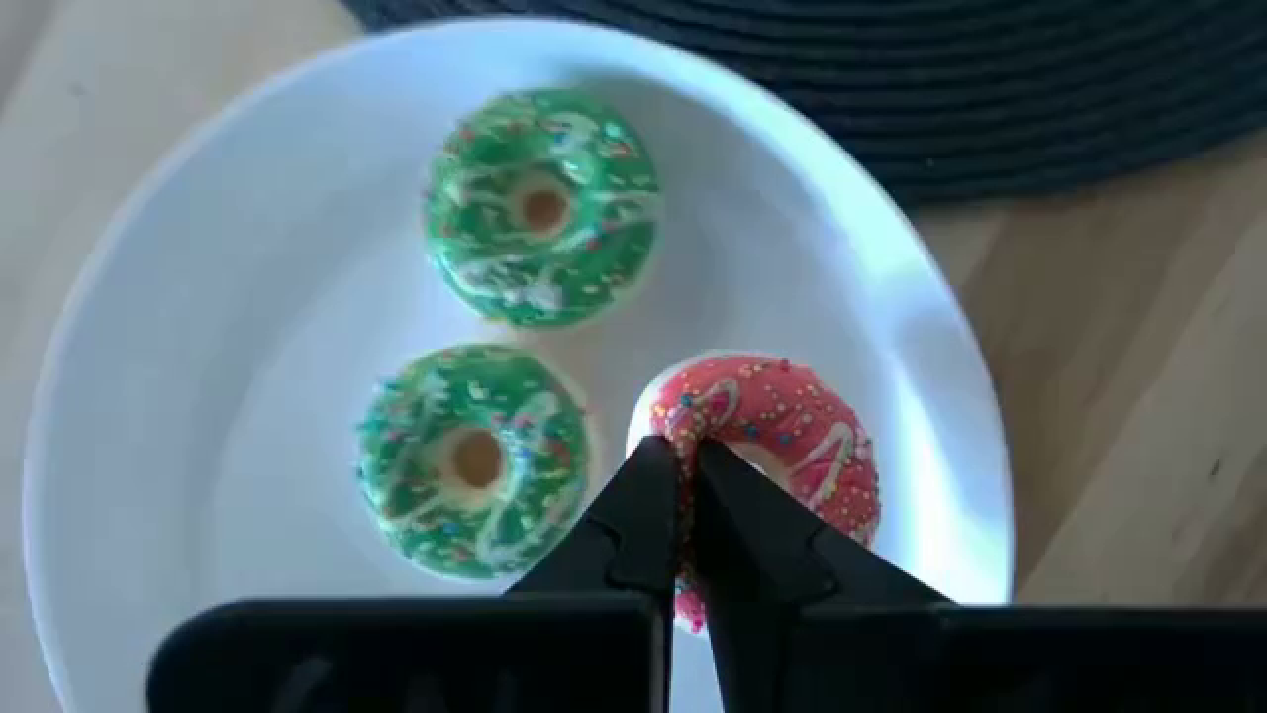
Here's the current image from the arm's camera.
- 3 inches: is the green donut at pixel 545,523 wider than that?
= no
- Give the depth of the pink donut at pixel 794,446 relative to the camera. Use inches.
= 4.2
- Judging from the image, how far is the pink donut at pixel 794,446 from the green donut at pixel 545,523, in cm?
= 5.1
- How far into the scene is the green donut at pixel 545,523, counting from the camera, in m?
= 0.126
